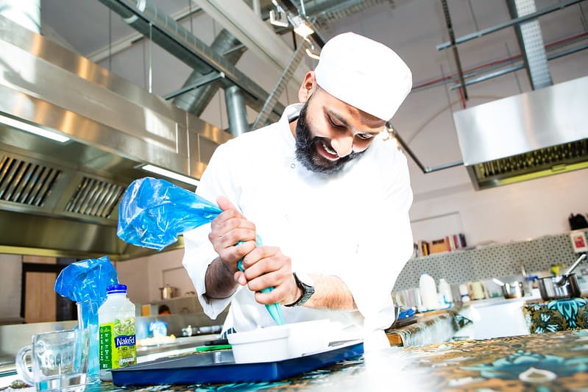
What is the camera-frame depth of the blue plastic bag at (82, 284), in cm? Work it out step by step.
Edge pixels: (54, 283), (118, 283)
Real span parallel to the image plane ≈ 13.8 cm
Span in the image = 118 − 54 = 64 px
Focal length ≈ 410 px
Depth = focal length × real span ÷ span in the image = 410 × 13.8 ÷ 64 = 88.4 cm
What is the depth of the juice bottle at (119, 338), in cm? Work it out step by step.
Edge pixels: (110, 285), (111, 379)
Real span parallel to the image plane ≈ 17.8 cm
Span in the image = √((111 − 110)² + (379 − 285)²) = 94 px
Depth = focal length × real span ÷ span in the image = 410 × 17.8 ÷ 94 = 77.6 cm
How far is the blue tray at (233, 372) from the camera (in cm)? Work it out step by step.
Edge pixels: (112, 373), (360, 356)
Real span parallel to the image plane ≈ 34.0 cm
Span in the image = √((360 − 112)² + (373 − 356)²) = 249 px
Depth = focal length × real span ÷ span in the image = 410 × 34.0 ÷ 249 = 56.0 cm
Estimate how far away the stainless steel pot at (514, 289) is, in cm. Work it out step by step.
Edge pixels: (501, 289), (524, 289)
Real span parallel to the image plane ≈ 22.2 cm
Span in the image = 524 − 501 = 23 px
Depth = focal length × real span ÷ span in the image = 410 × 22.2 ÷ 23 = 395.7 cm
